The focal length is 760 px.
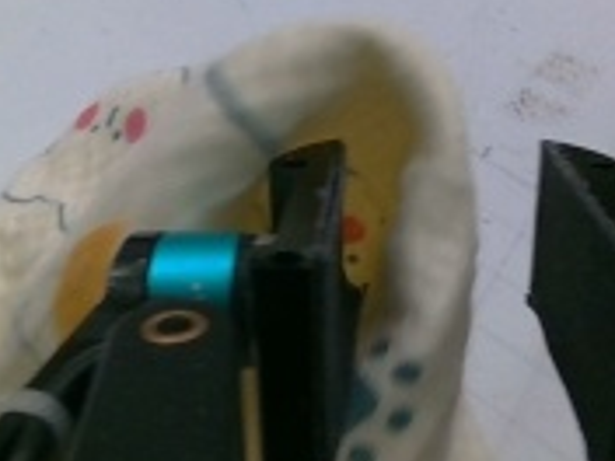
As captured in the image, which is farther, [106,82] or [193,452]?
[106,82]

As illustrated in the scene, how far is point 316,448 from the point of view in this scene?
0.082 m

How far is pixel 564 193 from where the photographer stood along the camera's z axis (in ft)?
0.308

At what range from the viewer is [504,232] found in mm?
251

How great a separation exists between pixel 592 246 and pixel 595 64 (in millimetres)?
245

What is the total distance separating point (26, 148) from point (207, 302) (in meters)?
0.170

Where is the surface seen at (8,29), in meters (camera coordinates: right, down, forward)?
(-0.096, -0.065, 0.247)

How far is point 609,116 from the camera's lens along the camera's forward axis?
28.8cm

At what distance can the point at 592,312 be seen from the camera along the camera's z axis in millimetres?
85

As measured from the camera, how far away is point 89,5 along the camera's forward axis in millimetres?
261

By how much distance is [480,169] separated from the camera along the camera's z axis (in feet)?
0.859

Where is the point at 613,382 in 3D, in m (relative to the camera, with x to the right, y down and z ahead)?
(0.032, 0.016, 0.079)

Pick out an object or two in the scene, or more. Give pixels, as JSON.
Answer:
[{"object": "cream printed cloth", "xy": [204, 207]}]

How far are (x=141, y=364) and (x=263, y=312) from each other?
0.014m

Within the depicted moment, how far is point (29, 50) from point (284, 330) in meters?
0.201

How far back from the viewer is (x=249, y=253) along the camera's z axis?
0.080m
